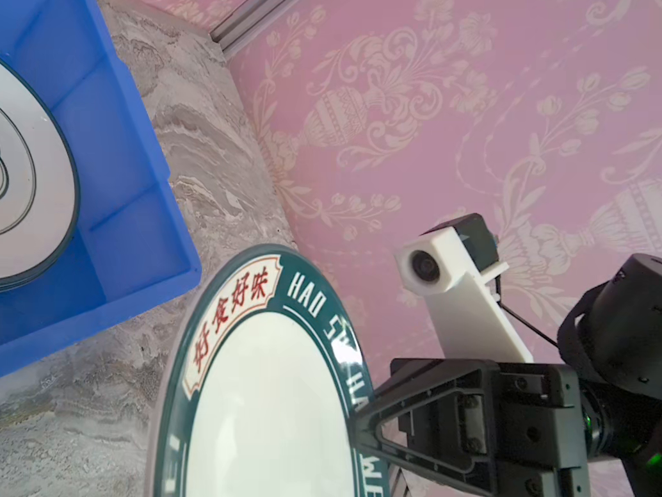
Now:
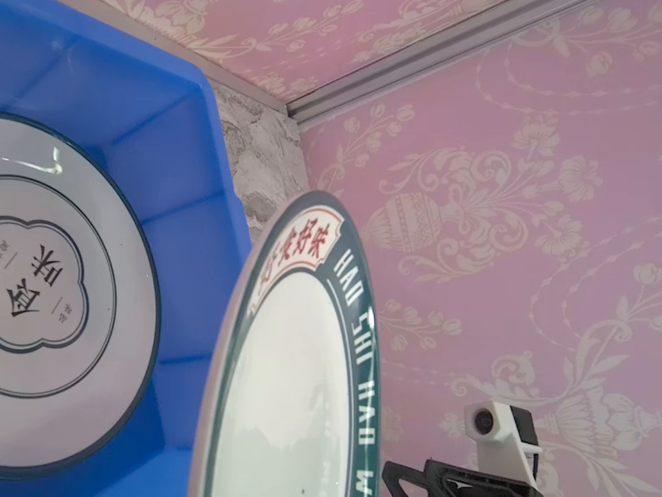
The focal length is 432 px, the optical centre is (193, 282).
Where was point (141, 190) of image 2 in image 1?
[46, 81]
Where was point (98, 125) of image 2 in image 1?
out of view
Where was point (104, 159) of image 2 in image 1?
[11, 64]
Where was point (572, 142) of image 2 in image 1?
[464, 1]
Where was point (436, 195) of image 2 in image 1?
[357, 84]
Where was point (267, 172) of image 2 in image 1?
[192, 87]
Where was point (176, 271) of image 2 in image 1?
[86, 143]
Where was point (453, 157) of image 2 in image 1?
[366, 45]
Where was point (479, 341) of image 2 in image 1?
[418, 210]
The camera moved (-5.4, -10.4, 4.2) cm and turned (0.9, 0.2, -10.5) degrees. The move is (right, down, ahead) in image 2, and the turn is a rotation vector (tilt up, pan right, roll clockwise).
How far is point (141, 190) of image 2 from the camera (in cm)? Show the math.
Match in image 1: (46, 81)
Lens distortion: small, but non-square pixels can throw off triangulation
Estimated depth ~ 30.6 cm
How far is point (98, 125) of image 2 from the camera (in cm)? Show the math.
Match in image 1: out of view, so can't triangulate
Estimated depth ~ 28.5 cm
